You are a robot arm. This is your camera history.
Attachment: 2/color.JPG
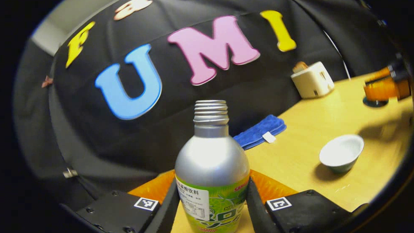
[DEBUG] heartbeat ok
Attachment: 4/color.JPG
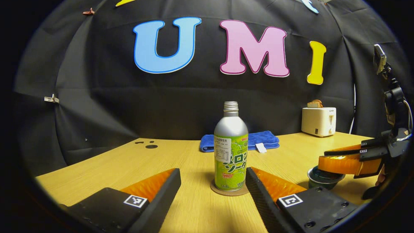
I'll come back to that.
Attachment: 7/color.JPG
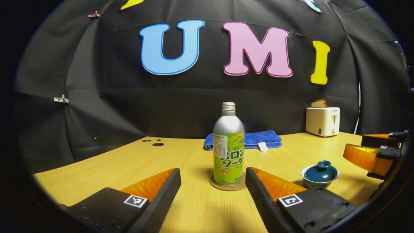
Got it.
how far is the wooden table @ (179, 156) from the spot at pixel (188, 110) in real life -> 24.8cm.
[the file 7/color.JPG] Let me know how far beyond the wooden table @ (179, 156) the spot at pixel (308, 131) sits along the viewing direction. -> 18.2cm.
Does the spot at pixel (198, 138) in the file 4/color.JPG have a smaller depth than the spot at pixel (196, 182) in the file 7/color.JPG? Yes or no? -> No.
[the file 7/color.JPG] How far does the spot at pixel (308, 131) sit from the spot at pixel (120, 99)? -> 107.6cm.
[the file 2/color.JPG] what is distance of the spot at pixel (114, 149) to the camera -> 54.5cm.
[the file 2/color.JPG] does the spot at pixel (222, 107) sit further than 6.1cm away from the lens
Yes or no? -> Yes.
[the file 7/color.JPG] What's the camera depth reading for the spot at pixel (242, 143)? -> 25.0cm.
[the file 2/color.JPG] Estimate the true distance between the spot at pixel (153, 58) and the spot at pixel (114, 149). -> 53.2cm.
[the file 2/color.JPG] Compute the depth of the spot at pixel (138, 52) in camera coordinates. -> 48.4cm.
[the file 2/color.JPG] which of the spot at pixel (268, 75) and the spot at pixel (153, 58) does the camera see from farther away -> The spot at pixel (268, 75).
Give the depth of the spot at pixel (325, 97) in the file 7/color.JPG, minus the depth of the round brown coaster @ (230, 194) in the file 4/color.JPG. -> 36.6cm.
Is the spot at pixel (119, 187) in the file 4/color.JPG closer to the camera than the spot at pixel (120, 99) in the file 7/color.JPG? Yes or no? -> Yes.
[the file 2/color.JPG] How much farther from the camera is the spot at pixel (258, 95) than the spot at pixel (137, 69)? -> 10.1cm.
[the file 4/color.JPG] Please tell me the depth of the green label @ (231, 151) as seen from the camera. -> 22.0cm.
